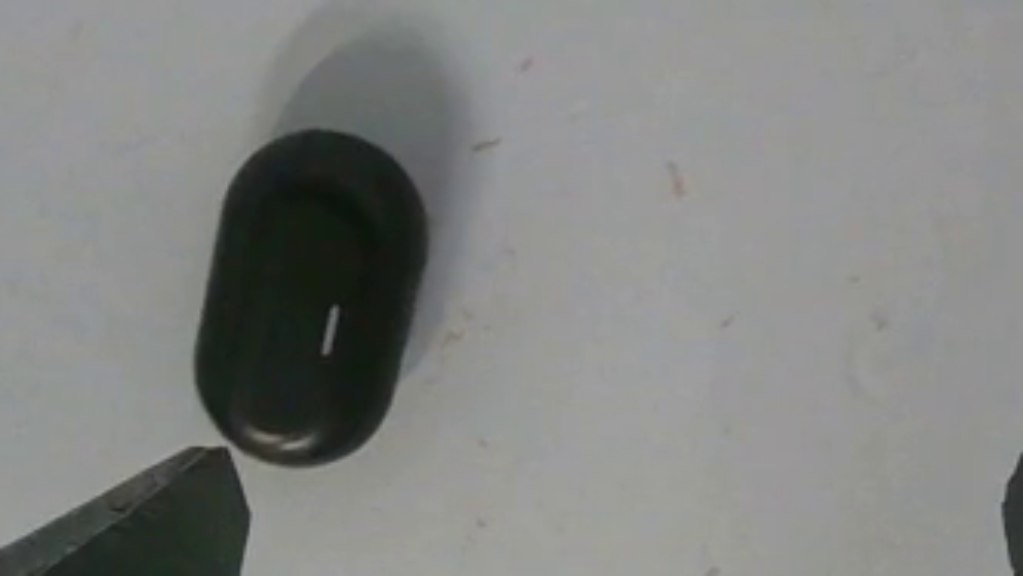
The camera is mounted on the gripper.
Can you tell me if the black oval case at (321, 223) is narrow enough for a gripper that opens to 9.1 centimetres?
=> yes
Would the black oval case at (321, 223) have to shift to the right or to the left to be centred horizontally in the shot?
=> right
